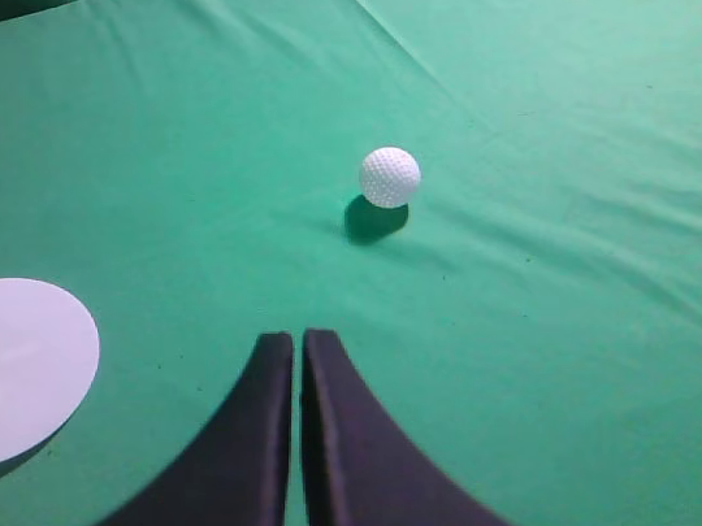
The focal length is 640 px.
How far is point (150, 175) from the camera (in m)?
0.468
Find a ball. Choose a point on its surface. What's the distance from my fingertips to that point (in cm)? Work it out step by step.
Where the fingertips would meet: at (300, 380), depth ≈ 12.0 cm
Ball: at (390, 174), depth ≈ 40.2 cm
Ahead = object depth − fingertip depth = 40.2 − 12.0 = 28.2 cm
Right of the fingertips ≈ 6.2 cm
Down from the fingertips ≈ -5.6 cm
Straight-line distance = √(ahead² + right² + down²) = √(28.2² + 6.2² + (-5.6)²) = 29.4 cm
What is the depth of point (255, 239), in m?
0.419
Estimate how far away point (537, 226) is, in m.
0.410
